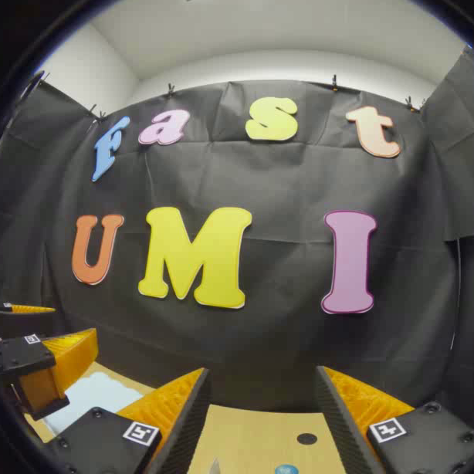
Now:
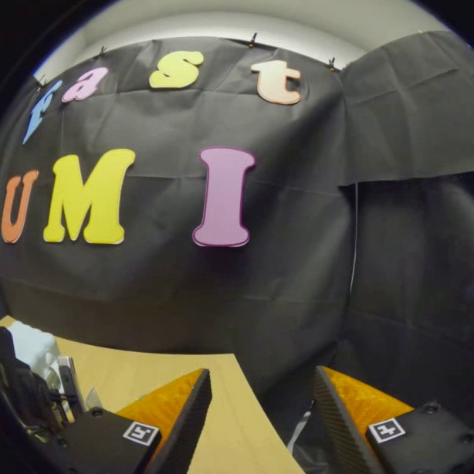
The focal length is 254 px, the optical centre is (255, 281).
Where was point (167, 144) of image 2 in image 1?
[283, 204]
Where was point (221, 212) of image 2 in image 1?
[348, 279]
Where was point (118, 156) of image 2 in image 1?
[231, 215]
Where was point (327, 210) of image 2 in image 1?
[436, 268]
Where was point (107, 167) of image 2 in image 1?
[220, 227]
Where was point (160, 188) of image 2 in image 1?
[283, 253]
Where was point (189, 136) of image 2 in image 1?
[305, 196]
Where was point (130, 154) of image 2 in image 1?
[245, 215]
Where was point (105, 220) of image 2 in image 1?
[221, 283]
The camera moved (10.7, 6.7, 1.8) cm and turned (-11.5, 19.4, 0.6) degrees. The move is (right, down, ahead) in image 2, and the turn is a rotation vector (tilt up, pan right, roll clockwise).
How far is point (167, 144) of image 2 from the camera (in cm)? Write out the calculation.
Same point in image 1: (283, 204)
Lens distortion: too large to triangulate
Estimated depth ≈ 63.9 cm
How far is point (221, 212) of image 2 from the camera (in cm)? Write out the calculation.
Same point in image 1: (348, 279)
Lens distortion: too large to triangulate
Estimated depth ≈ 70.7 cm
